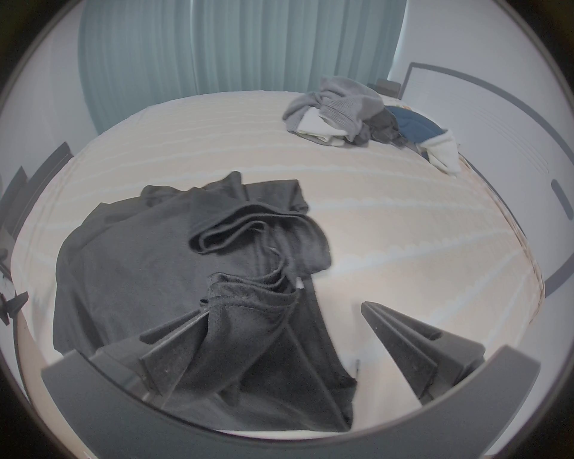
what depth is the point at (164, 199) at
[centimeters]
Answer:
Its depth is about 13.9 centimeters.
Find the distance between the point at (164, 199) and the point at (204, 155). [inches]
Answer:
About 5.2 inches, straight-line.
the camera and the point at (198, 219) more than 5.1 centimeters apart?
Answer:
Yes.
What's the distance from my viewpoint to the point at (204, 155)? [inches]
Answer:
9.1 inches or so.
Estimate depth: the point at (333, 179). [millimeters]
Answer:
Its depth is about 209 millimeters.
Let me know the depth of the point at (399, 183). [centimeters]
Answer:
Its depth is about 22.6 centimeters.
